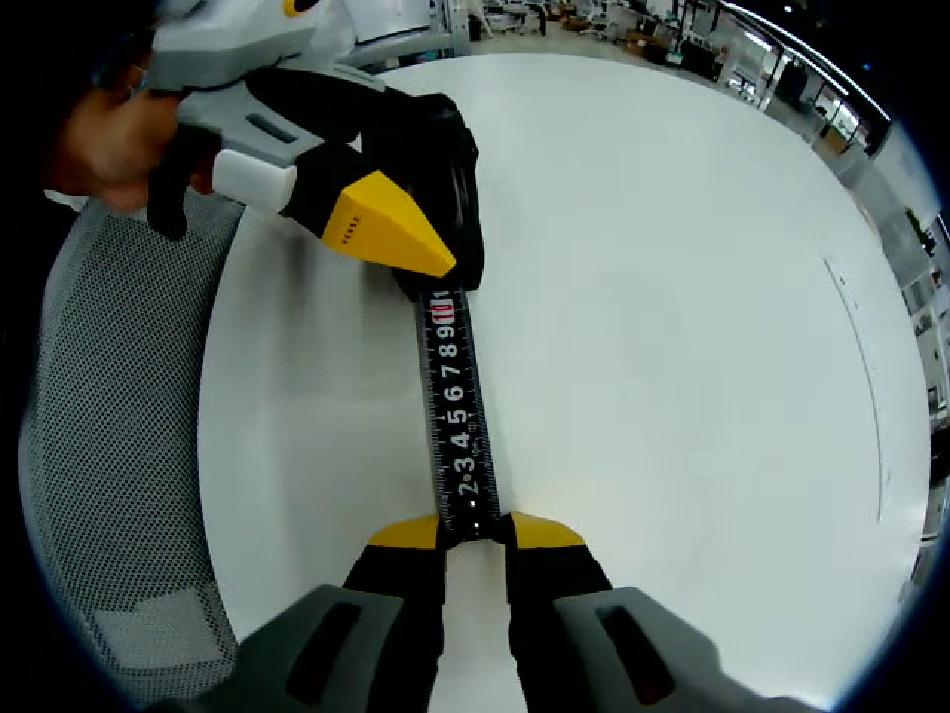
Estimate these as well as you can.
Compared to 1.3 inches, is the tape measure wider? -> no
